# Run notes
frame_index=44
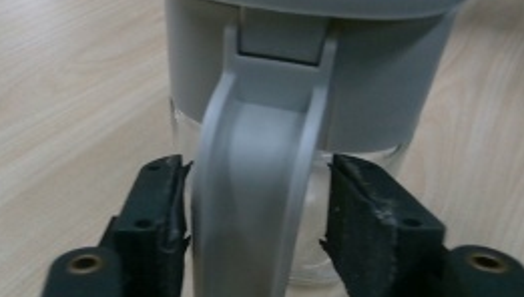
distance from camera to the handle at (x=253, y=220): 97 millimeters
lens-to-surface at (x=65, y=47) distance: 278 millimeters
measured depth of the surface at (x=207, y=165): 88 millimeters
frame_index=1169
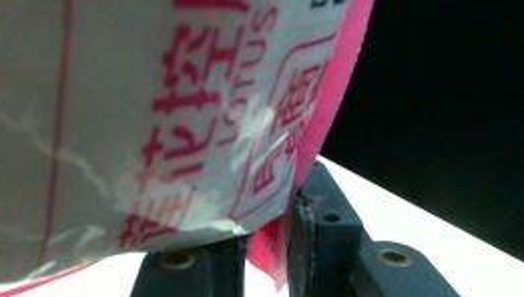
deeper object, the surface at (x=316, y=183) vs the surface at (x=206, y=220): The surface at (x=316, y=183)
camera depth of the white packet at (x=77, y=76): 45 millimeters
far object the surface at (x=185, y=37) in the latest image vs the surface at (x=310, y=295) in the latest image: The surface at (x=310, y=295) in the latest image
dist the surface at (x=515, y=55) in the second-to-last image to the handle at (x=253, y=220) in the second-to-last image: 279 millimeters
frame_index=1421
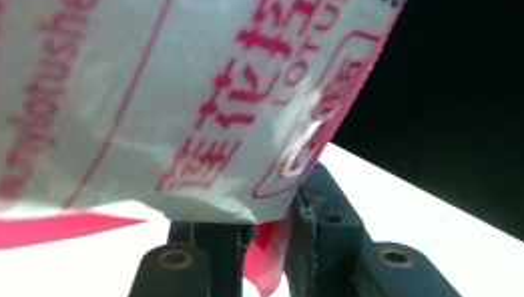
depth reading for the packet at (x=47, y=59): 42 millimeters
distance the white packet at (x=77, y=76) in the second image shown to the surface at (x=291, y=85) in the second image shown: 30 millimeters
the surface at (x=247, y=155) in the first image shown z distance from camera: 93 millimeters
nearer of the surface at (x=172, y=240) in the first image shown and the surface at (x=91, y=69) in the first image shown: The surface at (x=172, y=240) in the first image shown
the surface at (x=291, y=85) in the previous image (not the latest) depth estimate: 64 millimeters
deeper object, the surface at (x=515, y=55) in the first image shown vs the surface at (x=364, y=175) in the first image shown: The surface at (x=515, y=55) in the first image shown
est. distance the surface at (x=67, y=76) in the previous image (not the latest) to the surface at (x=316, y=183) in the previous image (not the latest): 59 millimeters
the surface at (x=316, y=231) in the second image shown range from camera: 76 millimeters
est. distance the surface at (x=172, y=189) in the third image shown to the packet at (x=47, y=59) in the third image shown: 26 millimeters
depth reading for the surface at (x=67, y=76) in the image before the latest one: 45 millimeters
